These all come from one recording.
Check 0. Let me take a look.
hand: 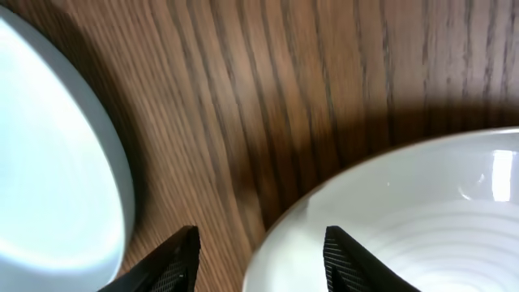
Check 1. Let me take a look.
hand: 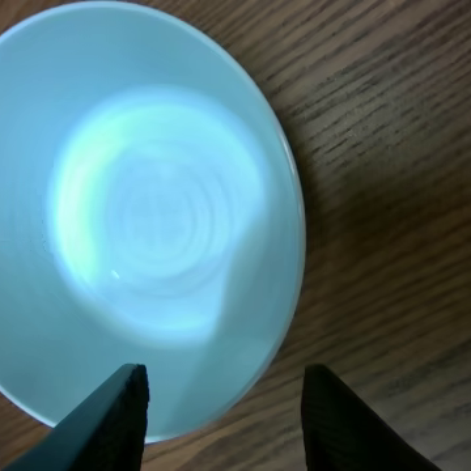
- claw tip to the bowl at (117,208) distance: 91 millimeters
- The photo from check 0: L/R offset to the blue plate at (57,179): Left 110 millimeters
